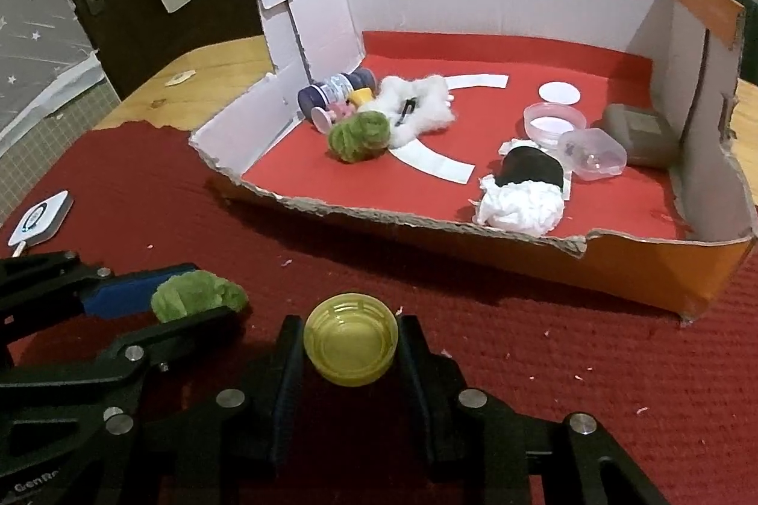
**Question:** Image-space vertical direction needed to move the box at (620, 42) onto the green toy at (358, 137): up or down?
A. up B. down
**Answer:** B. down

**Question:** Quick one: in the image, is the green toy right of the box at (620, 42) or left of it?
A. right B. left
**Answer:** B. left

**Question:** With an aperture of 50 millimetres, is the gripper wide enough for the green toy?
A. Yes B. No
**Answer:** A. Yes

